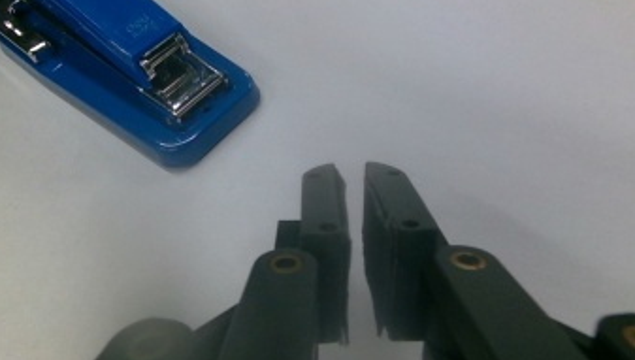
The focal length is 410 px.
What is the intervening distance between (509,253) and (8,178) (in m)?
0.182

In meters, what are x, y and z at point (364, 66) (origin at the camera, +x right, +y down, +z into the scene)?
(0.020, -0.049, 0.175)

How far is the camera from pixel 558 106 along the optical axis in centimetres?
16.1

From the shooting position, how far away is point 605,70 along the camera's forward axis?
16.9 centimetres

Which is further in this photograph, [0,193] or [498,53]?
[498,53]

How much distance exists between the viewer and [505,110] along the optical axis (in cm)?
16.0

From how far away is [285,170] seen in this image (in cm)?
15.0

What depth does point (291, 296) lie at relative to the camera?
6.1 cm

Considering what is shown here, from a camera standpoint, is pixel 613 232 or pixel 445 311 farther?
pixel 613 232

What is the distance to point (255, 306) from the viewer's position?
2.35 inches

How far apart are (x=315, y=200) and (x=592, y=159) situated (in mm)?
119

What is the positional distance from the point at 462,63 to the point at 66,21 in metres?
0.156

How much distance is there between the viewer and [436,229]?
7.5cm

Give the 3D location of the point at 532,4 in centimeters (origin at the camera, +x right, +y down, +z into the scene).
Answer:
(10.2, -8.3, 19.2)

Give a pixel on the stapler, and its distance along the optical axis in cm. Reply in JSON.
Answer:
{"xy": [117, 23], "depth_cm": 13.8}

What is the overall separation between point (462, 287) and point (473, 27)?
157 millimetres

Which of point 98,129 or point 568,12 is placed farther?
point 568,12

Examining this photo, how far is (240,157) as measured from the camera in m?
0.154
